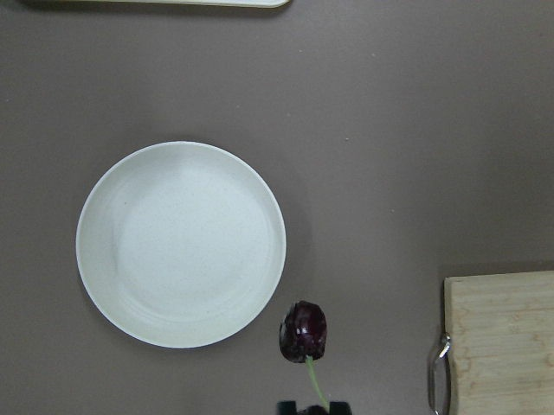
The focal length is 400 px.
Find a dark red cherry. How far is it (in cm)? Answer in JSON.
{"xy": [305, 331], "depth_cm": 18.4}
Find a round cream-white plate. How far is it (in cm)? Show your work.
Location: (182, 243)
Endpoints: (75, 245), (286, 245)
Size in the image = 286 - 75 = 211 px
Real size ≈ 19.8 cm
Depth = focal length · real size / size in the image = 400 · 19.8 / 211 = 37.5 cm
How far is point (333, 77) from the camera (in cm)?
42.7
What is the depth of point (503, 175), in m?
0.447
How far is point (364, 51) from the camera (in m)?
0.430
